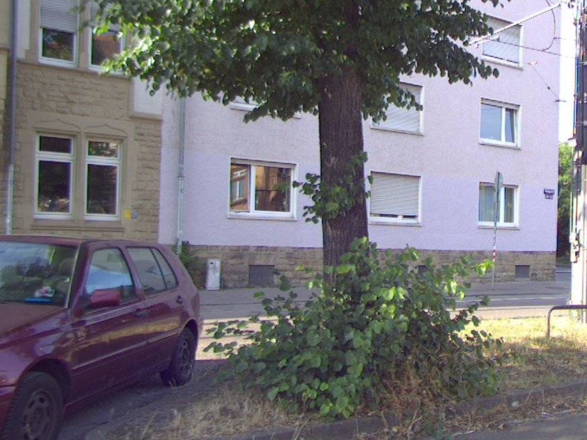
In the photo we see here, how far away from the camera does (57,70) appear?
1656cm

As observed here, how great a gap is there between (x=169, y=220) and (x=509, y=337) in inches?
451

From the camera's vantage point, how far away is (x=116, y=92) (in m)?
17.1

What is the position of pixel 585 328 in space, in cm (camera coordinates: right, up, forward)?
(430, -154, 910)

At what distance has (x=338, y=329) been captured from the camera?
505 centimetres

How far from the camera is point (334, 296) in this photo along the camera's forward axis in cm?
543

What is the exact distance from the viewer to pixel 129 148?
56.7 feet

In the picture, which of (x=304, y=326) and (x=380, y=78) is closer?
(x=304, y=326)

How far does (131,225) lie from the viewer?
17.3 metres

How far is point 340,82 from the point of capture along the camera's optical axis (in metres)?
5.68

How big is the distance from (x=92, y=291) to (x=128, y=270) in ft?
2.63

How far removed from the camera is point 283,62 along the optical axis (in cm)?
508

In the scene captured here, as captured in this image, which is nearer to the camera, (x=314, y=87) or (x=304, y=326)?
(x=304, y=326)

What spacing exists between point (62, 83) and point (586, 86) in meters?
11.9

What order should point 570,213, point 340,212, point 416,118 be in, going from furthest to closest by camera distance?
point 416,118
point 570,213
point 340,212

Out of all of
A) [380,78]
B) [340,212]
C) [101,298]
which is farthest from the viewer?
[380,78]

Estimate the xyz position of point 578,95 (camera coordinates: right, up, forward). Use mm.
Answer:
(5079, 2163, 11110)

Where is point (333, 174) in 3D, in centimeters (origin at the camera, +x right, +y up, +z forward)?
(35, 38, 567)

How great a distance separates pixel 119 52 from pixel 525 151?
20209 millimetres

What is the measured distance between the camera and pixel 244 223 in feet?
61.1

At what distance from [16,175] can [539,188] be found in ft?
57.0

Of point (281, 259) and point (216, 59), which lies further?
point (281, 259)

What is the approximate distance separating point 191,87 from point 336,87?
1198 mm
